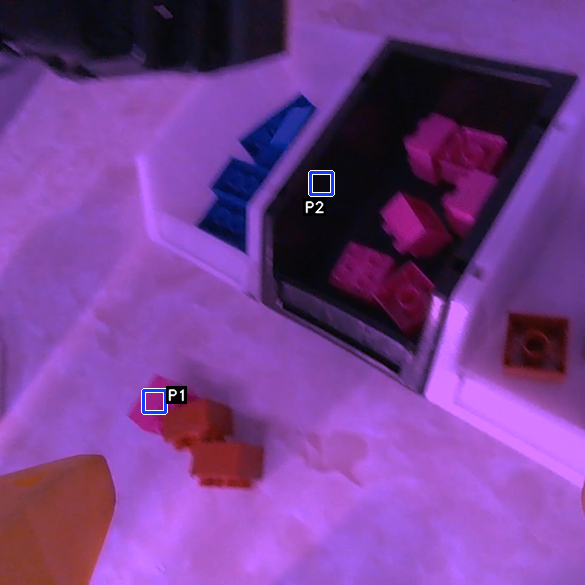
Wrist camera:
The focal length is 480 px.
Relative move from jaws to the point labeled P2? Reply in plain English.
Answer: 0.014 metres left, 0.008 metres up and 0.223 metres forward to reach the point labeled P2.
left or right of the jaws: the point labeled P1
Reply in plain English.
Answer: Hmm, left.
